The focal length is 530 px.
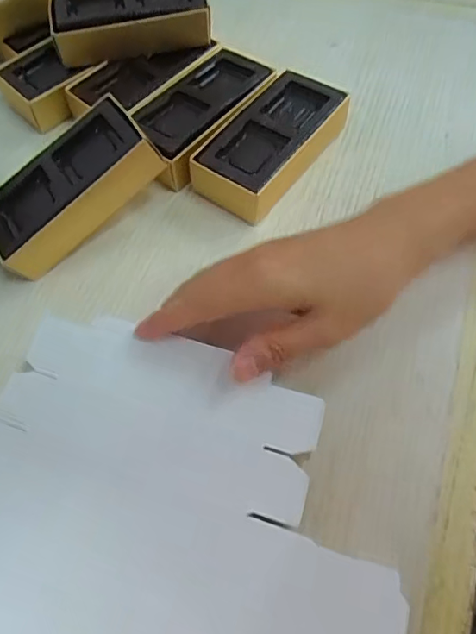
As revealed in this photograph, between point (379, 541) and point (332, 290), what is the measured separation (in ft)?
0.392

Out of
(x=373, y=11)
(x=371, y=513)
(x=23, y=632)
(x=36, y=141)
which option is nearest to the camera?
(x=23, y=632)

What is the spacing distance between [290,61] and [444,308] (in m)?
0.276

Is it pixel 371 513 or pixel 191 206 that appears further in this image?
pixel 191 206

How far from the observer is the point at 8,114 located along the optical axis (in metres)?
0.409

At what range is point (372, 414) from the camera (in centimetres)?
28.5

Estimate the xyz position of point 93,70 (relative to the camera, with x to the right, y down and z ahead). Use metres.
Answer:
(-0.110, -0.188, 0.381)

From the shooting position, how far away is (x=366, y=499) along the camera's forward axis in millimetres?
269

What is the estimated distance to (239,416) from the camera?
26.1 cm

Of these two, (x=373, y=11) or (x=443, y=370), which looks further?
(x=373, y=11)

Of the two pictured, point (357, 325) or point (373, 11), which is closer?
point (357, 325)

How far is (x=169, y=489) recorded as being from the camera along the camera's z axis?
25.0cm

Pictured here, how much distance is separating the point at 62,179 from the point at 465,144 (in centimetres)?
29.0

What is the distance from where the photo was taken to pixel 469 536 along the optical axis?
0.856 ft

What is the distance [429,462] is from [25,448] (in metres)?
0.200

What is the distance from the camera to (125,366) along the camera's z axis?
27.6cm

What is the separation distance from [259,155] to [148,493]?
21.5 cm

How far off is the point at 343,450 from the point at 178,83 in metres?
0.274

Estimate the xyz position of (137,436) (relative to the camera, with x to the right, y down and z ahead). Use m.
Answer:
(-0.050, 0.058, 0.262)

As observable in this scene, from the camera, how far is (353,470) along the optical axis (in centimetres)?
27.4

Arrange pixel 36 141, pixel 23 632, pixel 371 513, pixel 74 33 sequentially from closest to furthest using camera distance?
pixel 23 632
pixel 371 513
pixel 74 33
pixel 36 141

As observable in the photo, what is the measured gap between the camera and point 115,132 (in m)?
0.311

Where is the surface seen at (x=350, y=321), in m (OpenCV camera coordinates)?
(0.053, 0.001, 0.255)
